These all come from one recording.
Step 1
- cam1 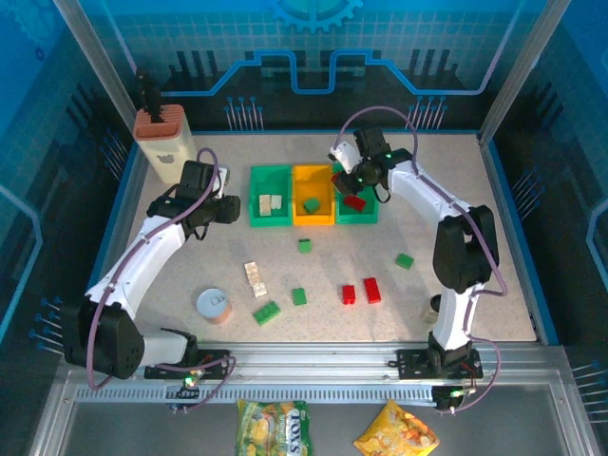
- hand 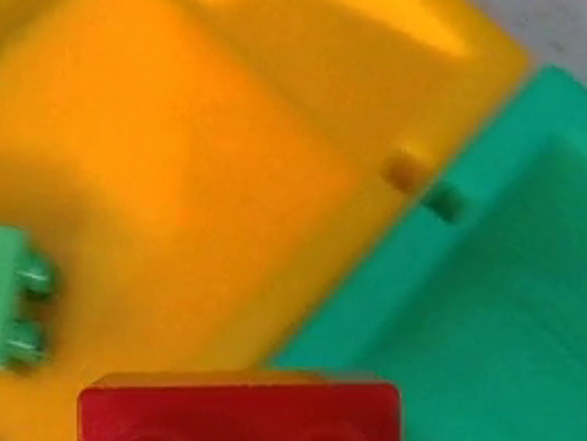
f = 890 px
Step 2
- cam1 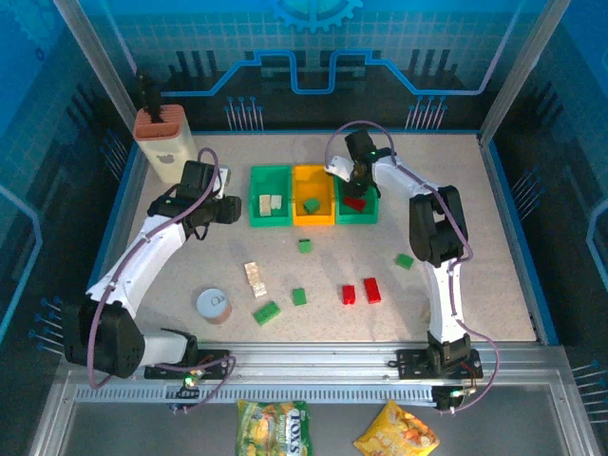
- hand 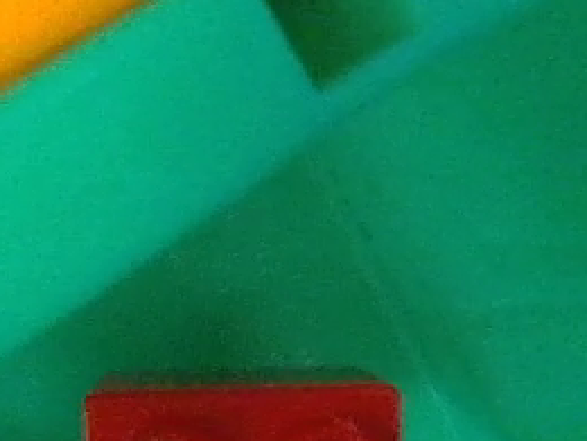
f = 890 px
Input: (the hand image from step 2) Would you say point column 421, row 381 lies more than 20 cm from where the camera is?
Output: no
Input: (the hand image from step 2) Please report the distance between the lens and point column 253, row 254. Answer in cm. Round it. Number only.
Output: 13
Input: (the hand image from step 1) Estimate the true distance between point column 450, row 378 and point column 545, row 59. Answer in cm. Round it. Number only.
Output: 10
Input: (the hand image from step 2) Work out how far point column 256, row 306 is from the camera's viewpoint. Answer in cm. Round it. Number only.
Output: 13
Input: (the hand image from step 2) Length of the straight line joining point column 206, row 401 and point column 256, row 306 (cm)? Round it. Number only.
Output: 5
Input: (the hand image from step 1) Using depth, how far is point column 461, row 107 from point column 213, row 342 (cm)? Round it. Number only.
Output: 6
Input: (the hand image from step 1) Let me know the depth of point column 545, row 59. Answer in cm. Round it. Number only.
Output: 26
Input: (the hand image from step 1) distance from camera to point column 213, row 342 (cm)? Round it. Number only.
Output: 15
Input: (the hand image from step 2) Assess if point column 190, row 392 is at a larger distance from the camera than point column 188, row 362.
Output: no
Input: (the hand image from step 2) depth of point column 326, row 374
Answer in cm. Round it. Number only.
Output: 9
